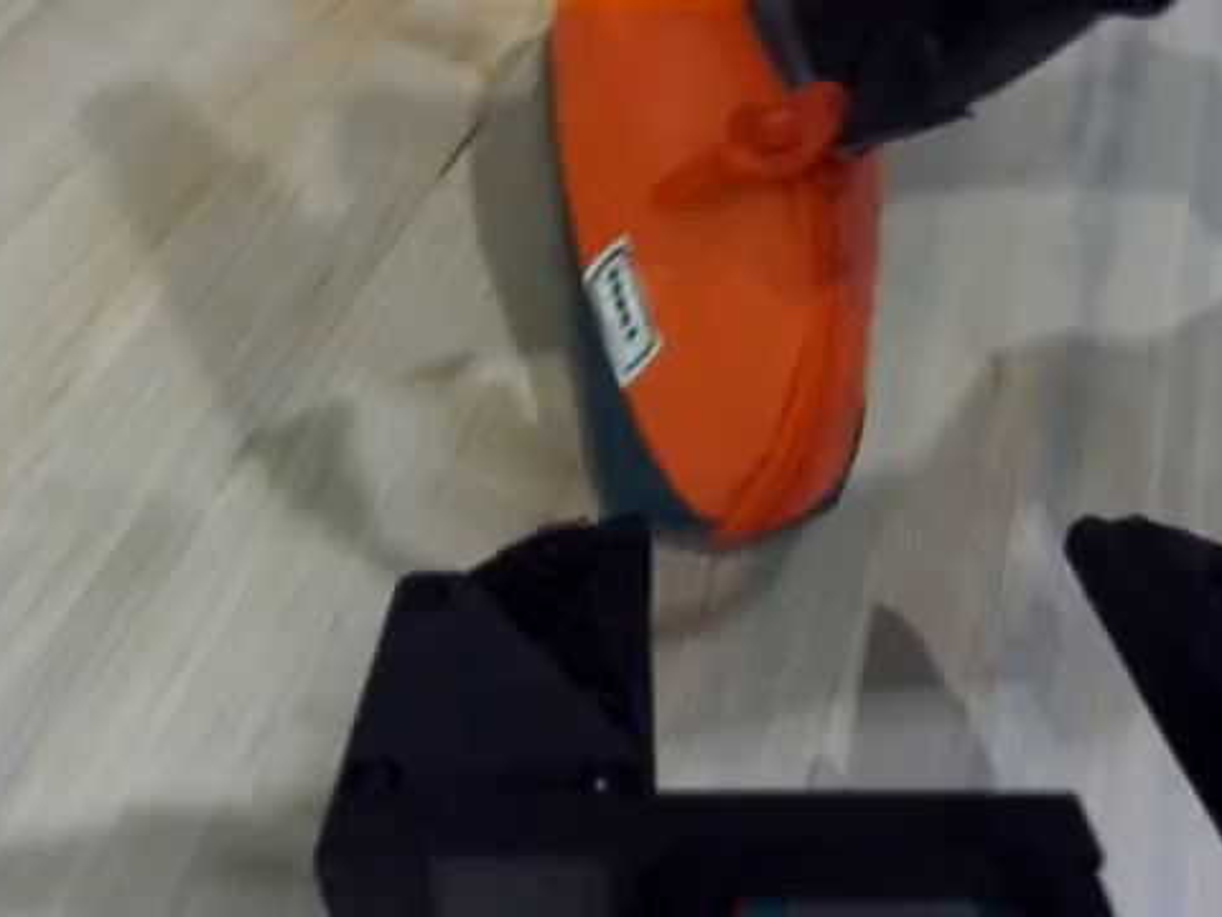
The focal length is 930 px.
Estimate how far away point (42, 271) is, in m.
0.265
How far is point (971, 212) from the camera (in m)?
0.377
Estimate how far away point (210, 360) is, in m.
0.267
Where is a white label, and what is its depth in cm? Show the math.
Position in the image: (612, 278)
Endpoints: (604, 254), (641, 373)
Size in pixels = sqrt((641 - 604)**2 + (373 - 254)**2) = 125 px
Physical size ~ 3.7 cm
Depth = focal length * physical size / size in pixels = 930 * 3.7 / 125 = 27.5 cm
